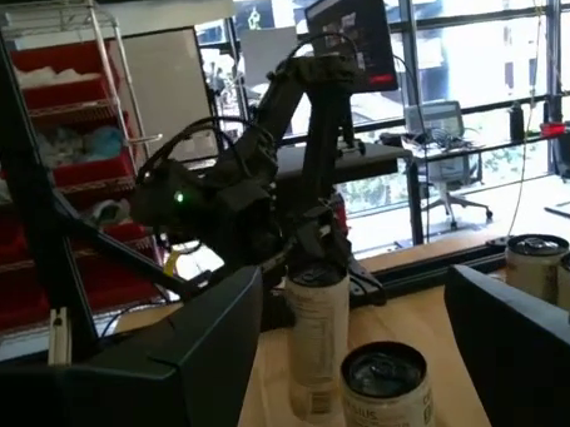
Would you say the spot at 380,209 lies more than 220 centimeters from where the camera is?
Yes
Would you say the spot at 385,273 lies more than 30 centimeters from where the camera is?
Yes
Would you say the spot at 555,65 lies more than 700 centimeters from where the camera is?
No
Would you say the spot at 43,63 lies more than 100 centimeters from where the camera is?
Yes
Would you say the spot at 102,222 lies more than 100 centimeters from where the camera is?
Yes
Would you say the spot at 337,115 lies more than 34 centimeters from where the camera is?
Yes
